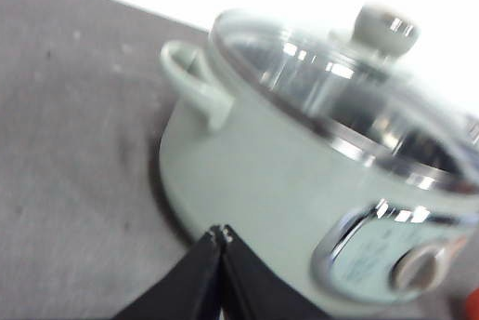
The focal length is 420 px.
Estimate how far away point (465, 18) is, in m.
0.933
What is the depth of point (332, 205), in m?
0.244
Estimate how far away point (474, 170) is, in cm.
30.0
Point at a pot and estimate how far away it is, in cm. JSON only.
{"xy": [303, 141], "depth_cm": 23.8}
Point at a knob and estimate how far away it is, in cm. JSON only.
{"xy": [387, 33], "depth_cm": 29.4}
